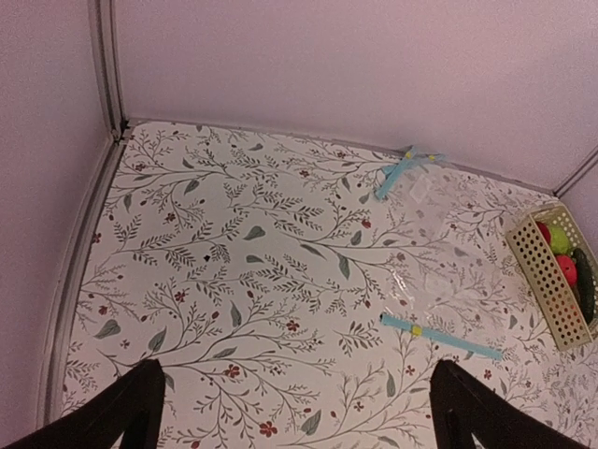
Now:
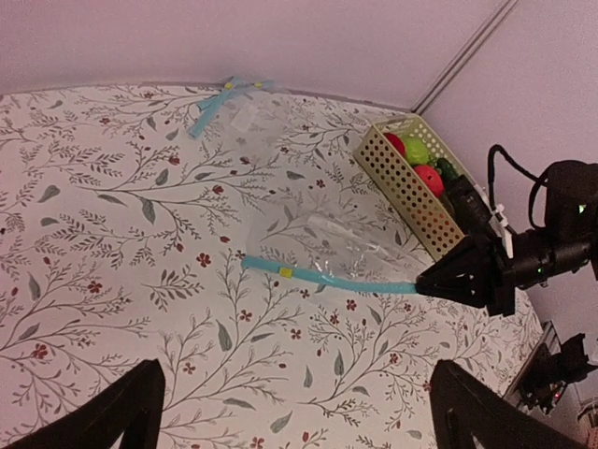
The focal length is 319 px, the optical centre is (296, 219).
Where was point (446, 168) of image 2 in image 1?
[580, 259]
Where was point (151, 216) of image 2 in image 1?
[346, 272]
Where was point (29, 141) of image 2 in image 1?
[233, 178]
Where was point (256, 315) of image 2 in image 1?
[417, 371]
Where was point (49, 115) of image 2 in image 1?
[250, 157]
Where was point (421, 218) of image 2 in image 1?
[554, 305]
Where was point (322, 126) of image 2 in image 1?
[483, 206]
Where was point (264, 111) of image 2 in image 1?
[437, 186]
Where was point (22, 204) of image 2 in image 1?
[228, 237]
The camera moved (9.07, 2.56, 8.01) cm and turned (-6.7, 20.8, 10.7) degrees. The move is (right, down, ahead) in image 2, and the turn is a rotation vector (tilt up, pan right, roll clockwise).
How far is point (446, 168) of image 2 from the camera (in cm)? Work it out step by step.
Same point in image 1: (580, 259)
Lens distortion: too large to triangulate
Depth ≈ 62.4 cm
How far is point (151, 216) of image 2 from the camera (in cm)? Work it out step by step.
Same point in image 1: (346, 272)
Lens distortion: too large to triangulate
Depth ≈ 35.2 cm
